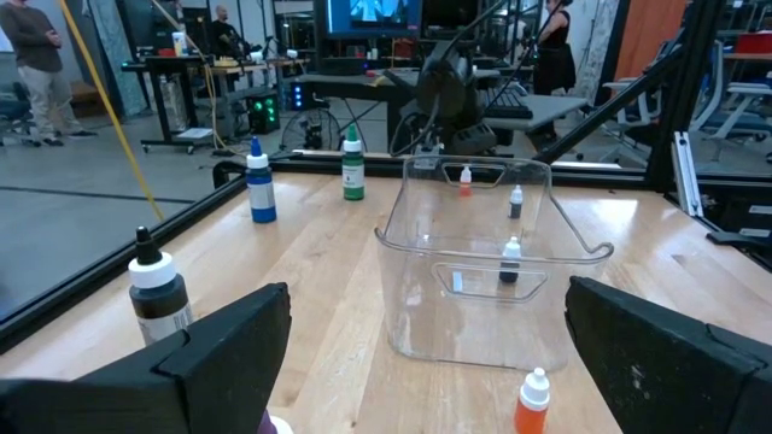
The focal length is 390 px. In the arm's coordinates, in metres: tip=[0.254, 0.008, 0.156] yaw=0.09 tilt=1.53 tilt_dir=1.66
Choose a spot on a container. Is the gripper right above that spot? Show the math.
Container: at (484, 265)
Going straight down, the gripper lands: below the image
Gap right in the image ≈ 0.050 m
Gap up in the image ≈ 0.127 m
Image right, in the arm's axes = (cos(yaw), sin(yaw)) = (cos(0.09), sin(0.09)) = (0.996, 0.090)
Image up, in the arm's axes = (-sin(yaw), cos(yaw)) = (-0.090, 0.996)
Move = gap right × image right + gap up × image up = 0.050 × (0.996, 0.090) + 0.127 × (-0.090, 0.996) = (0.038, 0.131) m
Goal = tip + move = (0.254, 0.008) + (0.038, 0.131) = (0.292, 0.139) m
Length of the move = √(0.038² + 0.131²) = 0.136 m
Lined up (within 0.02 m)? 0.136 ≥ 0.02, so no
